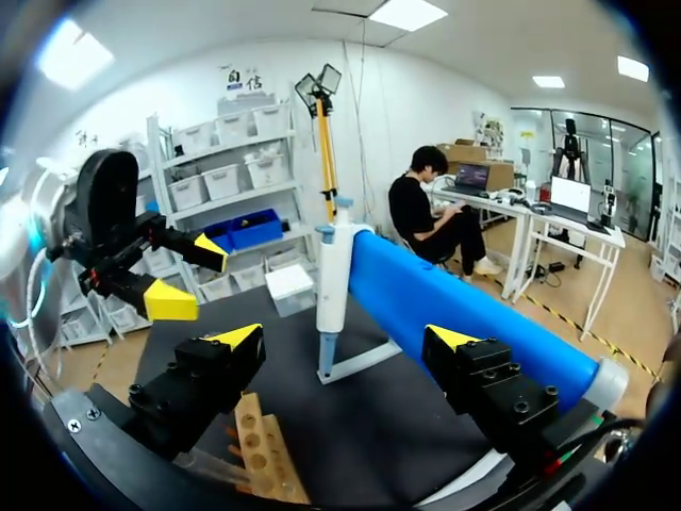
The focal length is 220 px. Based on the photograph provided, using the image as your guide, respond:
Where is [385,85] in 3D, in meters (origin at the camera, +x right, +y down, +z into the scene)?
(0.514, -2.055, 2.262)

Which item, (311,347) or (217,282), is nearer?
(311,347)

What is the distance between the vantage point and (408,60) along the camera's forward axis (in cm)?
223.3

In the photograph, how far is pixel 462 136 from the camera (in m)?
3.024

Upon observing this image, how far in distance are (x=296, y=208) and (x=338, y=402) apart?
2176mm

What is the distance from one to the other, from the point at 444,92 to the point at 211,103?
3213 mm

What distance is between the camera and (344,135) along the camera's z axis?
2259 millimetres

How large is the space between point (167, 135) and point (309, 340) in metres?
2.206

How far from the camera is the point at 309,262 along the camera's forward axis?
7.309 feet

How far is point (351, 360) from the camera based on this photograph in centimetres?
36.7

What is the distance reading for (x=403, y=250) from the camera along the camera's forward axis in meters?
0.172

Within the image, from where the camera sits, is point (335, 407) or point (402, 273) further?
point (335, 407)

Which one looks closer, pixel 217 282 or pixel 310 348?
pixel 310 348

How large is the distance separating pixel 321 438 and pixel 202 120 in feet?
8.013

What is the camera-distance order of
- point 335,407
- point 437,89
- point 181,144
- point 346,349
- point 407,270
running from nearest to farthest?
point 407,270 < point 335,407 < point 346,349 < point 181,144 < point 437,89

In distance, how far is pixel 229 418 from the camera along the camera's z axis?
26.1 centimetres

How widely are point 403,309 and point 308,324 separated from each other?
38.2 cm

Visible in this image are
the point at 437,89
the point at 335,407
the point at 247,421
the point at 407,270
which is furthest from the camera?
the point at 437,89

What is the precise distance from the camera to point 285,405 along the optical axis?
29.7 centimetres

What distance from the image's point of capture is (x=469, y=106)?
291.5 cm

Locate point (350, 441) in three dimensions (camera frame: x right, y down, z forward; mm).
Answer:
(8, 274, 231)

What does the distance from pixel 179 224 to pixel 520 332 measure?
7.110 ft

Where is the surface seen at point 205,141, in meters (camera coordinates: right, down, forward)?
(-1.100, -0.849, 1.378)
